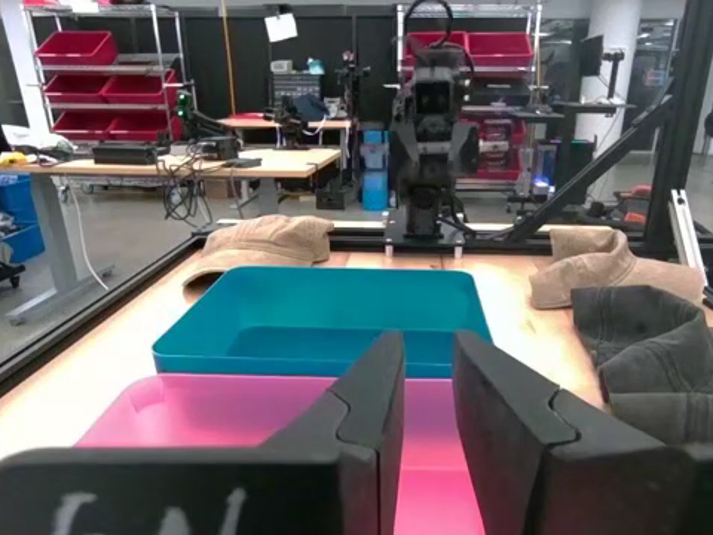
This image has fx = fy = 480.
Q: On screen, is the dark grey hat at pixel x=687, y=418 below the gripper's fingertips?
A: Yes.
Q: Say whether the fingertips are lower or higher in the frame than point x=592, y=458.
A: Higher.
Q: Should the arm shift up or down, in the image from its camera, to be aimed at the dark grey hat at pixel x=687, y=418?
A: Down.
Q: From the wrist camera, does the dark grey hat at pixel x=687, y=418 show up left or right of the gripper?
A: Right.
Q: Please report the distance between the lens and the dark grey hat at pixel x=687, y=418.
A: 32 cm.
